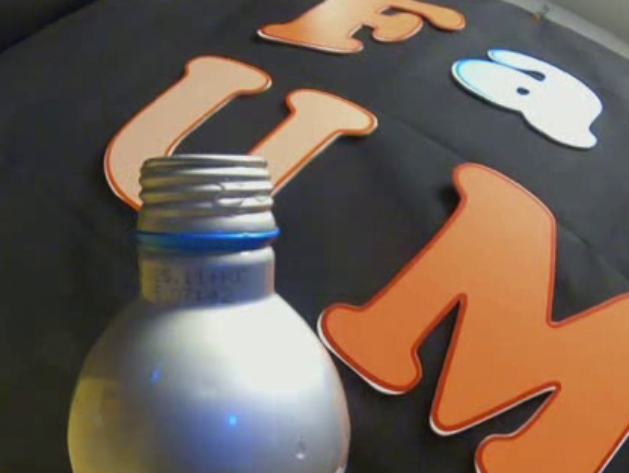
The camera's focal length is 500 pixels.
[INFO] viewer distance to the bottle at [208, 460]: 66 mm
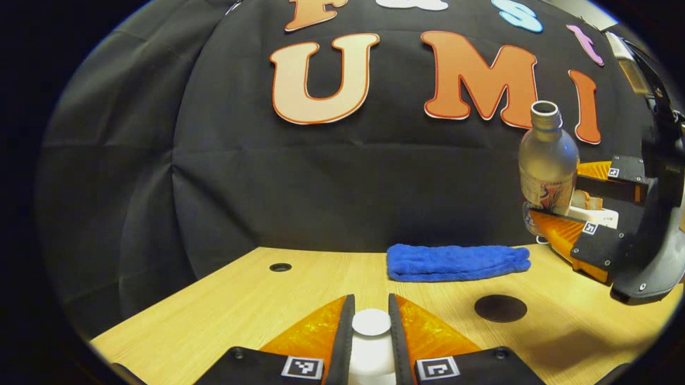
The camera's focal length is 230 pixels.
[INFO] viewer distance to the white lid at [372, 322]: 104 mm
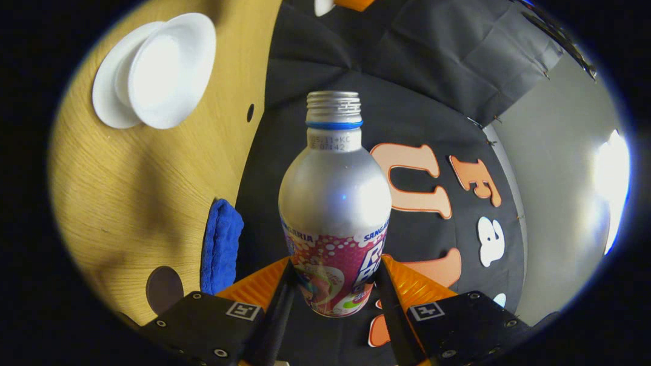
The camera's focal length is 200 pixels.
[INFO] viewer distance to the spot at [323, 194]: 78 mm
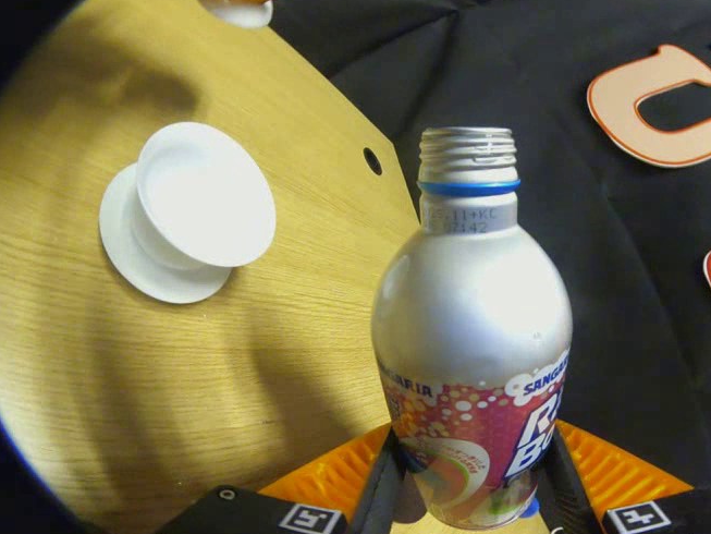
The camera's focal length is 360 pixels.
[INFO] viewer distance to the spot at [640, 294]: 329 mm
